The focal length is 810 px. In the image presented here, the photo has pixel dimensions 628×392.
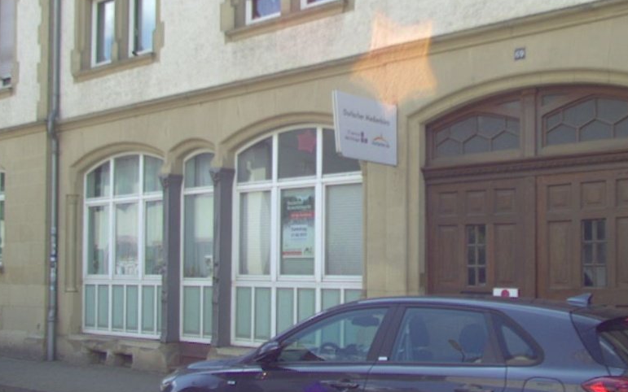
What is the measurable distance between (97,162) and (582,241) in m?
8.59

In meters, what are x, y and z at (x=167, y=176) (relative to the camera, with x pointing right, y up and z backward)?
(-2.28, 0.29, -12.58)

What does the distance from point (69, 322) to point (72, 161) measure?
274 cm

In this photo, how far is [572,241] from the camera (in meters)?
8.57

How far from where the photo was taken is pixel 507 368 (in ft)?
14.8

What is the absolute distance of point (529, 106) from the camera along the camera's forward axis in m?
8.96

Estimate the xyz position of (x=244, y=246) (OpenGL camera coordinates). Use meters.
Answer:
(-1.01, -0.74, -11.89)

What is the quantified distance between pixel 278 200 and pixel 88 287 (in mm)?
4669

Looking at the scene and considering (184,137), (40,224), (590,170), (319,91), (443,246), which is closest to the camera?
(590,170)

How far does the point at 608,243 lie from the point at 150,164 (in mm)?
8017

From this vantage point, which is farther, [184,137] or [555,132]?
[184,137]

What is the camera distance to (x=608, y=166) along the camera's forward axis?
837 cm

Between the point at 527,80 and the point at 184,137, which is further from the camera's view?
the point at 184,137

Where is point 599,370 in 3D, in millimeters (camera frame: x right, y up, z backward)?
(1524, -911, -4323)

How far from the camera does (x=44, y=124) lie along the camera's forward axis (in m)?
14.4

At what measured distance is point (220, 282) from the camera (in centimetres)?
1170

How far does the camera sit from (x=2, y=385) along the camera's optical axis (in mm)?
11605

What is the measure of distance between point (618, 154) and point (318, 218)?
13.3 feet

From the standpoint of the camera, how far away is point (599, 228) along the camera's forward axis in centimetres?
847

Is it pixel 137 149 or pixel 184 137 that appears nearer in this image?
pixel 184 137

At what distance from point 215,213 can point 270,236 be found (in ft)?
3.16

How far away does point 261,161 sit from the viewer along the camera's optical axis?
1242 cm

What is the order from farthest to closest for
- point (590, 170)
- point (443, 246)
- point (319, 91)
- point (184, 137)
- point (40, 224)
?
1. point (40, 224)
2. point (184, 137)
3. point (319, 91)
4. point (443, 246)
5. point (590, 170)
